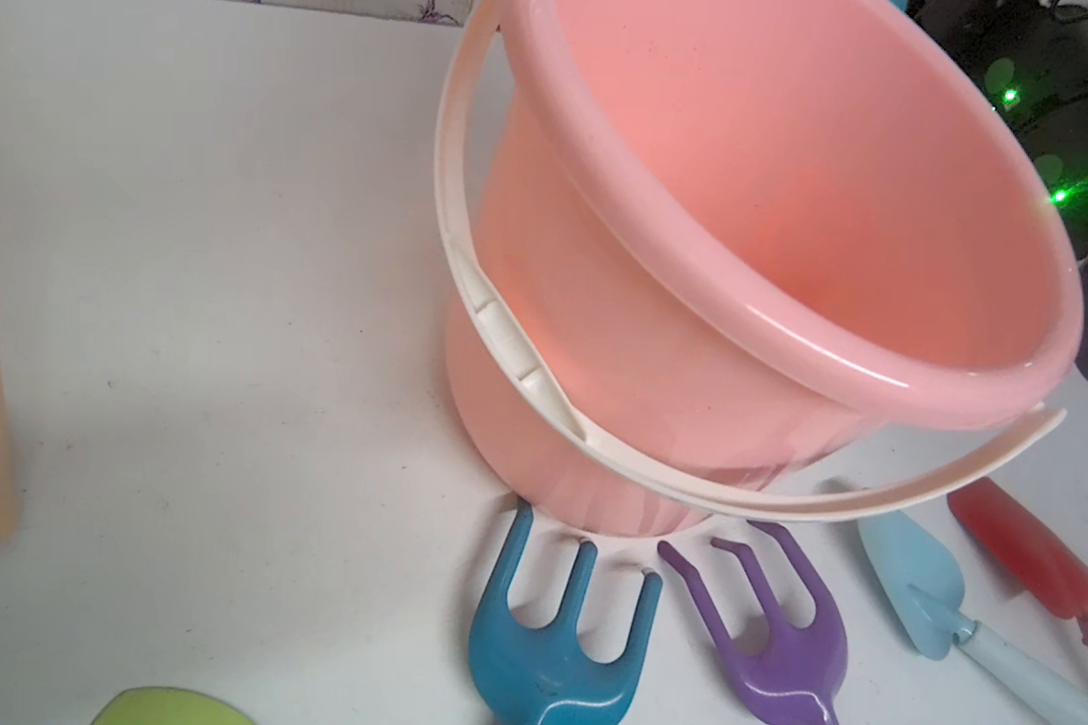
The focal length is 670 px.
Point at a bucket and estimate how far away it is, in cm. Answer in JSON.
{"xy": [719, 116], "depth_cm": 31.5}
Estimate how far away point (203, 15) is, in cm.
38.1
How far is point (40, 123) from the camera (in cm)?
31.1
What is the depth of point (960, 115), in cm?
26.6
